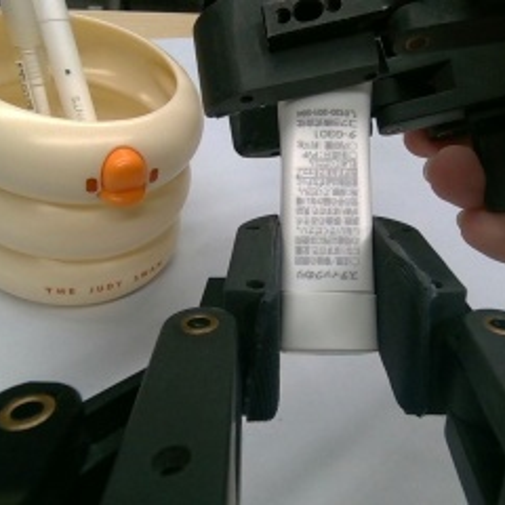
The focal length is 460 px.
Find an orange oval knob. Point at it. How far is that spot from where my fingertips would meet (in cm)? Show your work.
Where the fingertips would meet: at (333, 260), depth ≈ 11.2 cm
Orange oval knob: at (120, 173), depth ≈ 15.6 cm
Forward = object depth - fingertip depth = 15.6 - 11.2 = 4.4 cm
Right of the fingertips ≈ -6.8 cm
Down from the fingertips ≈ -2.9 cm
Straight-line distance = sqrt(forward^2 + right^2 + down^2) = sqrt(4.4^2 + (-6.8)^2 + (-2.9)^2) = 8.6 cm
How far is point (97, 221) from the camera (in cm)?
17.2
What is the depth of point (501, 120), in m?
0.132
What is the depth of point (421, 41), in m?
0.095
